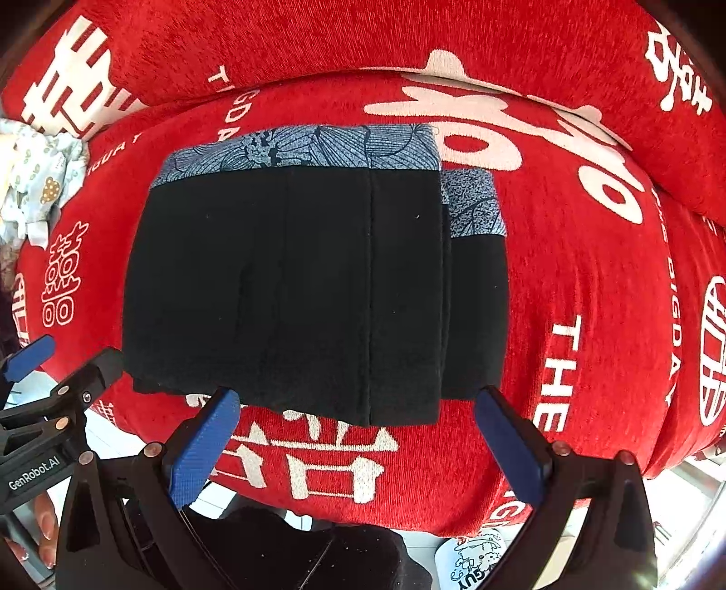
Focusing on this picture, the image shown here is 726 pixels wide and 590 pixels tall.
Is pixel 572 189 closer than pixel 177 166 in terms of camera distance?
No

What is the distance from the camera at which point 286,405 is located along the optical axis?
0.503 feet

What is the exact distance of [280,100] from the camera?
0.257 m

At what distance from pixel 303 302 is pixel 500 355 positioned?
0.420ft

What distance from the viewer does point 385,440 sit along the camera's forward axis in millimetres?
208

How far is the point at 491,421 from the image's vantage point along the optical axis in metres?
0.095

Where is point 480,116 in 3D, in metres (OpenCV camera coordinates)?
(0.134, -0.208, 0.229)

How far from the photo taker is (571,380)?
19.0 cm

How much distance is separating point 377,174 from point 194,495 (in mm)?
188

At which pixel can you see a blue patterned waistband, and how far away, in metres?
(300, 147), 0.161 metres

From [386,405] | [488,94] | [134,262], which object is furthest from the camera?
[488,94]

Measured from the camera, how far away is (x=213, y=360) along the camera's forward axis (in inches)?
6.41

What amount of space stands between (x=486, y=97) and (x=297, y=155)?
25.4 cm

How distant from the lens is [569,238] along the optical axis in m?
0.203

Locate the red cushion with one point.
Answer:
(567,295)

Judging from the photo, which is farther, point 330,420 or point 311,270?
point 330,420

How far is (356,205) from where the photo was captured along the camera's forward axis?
0.532 feet

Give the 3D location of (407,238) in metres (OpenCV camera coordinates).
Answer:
(0.029, -0.041, 0.159)

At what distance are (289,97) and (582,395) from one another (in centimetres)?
44.6
